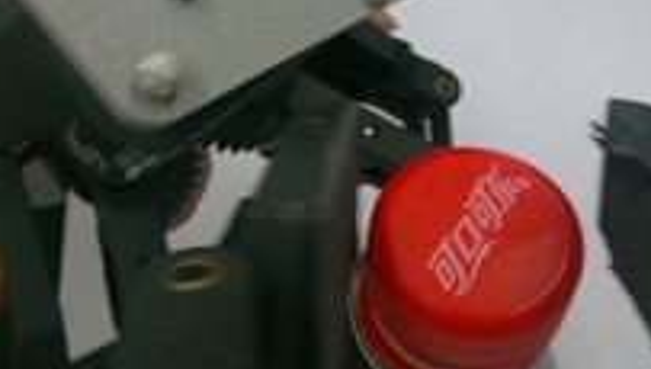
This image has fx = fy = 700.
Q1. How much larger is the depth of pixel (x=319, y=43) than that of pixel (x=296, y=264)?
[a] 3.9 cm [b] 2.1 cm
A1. b

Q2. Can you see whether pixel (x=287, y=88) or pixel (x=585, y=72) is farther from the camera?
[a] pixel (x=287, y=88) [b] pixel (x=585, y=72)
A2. b

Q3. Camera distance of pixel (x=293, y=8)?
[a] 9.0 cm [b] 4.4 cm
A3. a

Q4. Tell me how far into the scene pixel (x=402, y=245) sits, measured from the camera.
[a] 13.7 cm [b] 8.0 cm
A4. b

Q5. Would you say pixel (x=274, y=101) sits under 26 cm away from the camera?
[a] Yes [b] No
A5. a

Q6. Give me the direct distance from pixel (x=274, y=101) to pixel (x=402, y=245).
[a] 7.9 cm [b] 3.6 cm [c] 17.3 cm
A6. a

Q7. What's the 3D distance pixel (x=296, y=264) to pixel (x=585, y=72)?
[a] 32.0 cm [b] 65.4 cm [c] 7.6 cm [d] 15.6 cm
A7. a

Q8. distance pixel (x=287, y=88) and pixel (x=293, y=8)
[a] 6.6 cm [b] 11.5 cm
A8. a

